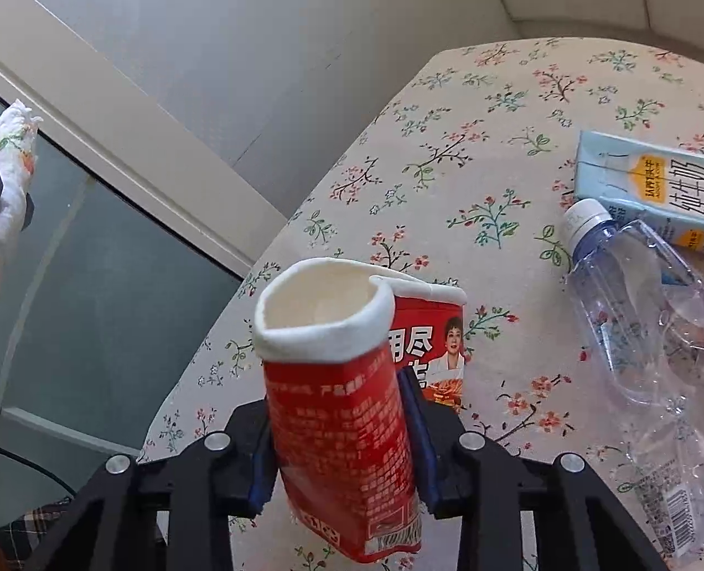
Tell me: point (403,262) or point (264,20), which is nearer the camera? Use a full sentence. Of point (403,262) and point (264,20), the shallower in depth is point (403,262).
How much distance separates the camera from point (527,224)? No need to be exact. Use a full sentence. Seen from the camera, point (527,224) lies at a depth of 19 centimetres.
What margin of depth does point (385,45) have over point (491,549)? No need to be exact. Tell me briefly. The extra depth of point (385,45) over point (491,549) is 43 centimetres.
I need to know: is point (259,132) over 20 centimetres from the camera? yes
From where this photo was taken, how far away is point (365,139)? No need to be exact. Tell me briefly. The picture puts point (365,139) at a depth of 33 centimetres.
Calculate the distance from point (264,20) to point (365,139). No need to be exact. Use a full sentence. A string stretched from point (264,20) to point (365,139) would measure 24 centimetres.
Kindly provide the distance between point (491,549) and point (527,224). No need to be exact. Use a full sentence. In the real scene, point (491,549) and point (527,224) are separated by 19 centimetres, point to point.
